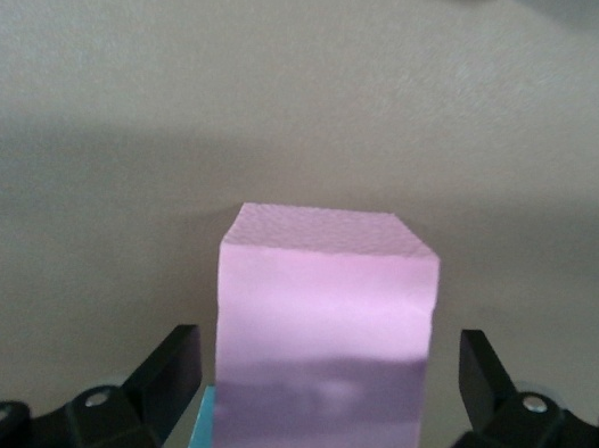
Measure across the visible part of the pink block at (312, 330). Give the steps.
Actual span ≈ 5.3 cm
Opposite edges: (218, 327), (429, 334)
Span in pixels = √((429 - 218)² + (334 - 327)²) = 211 px
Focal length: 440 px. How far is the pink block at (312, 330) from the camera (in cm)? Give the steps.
Distance = focal length · actual span / span in pixels = 440 · 5.3 / 211 = 11.1 cm
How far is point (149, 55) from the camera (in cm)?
15.6
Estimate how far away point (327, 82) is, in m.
0.17
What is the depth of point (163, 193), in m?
0.16
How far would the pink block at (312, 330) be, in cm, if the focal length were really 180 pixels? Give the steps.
Distance = focal length · actual span / span in pixels = 180 · 5.3 / 211 = 4.5 cm
